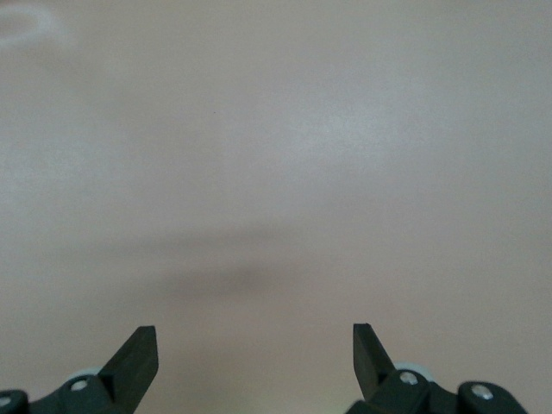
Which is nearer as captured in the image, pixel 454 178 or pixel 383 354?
pixel 383 354

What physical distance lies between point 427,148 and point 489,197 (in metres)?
0.15

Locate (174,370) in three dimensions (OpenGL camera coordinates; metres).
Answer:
(-0.214, -0.336, -0.686)

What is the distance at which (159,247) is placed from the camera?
660 mm

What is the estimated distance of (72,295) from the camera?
2.220ft

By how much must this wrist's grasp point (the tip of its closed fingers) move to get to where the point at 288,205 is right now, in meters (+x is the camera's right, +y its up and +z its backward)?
(0.031, 0.065, -0.477)

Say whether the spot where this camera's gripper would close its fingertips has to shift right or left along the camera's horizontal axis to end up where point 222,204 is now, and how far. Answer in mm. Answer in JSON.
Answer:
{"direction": "left", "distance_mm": 97}

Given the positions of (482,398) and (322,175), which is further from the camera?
(322,175)

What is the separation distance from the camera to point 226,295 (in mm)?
664

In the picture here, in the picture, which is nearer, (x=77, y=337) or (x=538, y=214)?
(x=538, y=214)

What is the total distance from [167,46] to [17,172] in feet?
1.27

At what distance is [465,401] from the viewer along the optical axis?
0.317ft

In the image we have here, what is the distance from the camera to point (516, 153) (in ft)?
2.01

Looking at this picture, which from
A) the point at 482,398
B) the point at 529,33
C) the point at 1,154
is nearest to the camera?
the point at 482,398

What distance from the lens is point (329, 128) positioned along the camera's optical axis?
2.043ft

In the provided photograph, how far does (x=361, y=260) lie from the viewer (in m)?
0.65

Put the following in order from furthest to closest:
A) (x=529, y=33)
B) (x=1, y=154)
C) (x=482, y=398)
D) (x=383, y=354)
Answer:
(x=1, y=154) > (x=529, y=33) > (x=383, y=354) > (x=482, y=398)

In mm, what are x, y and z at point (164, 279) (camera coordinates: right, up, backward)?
(-228, -141, -666)

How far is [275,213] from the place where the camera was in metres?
0.64

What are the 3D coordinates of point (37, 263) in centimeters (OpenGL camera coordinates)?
(-49.0, -11.2, -67.3)

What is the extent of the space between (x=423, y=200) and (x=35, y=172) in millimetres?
758

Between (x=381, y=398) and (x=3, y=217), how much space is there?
0.81 m

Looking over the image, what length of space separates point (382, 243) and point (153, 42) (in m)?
0.57

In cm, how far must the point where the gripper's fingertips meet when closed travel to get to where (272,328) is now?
53.5

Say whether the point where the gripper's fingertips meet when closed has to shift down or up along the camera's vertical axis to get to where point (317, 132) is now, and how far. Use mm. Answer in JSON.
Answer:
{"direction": "up", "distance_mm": 202}

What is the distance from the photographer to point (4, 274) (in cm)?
67.8

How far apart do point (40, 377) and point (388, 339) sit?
2.394 feet
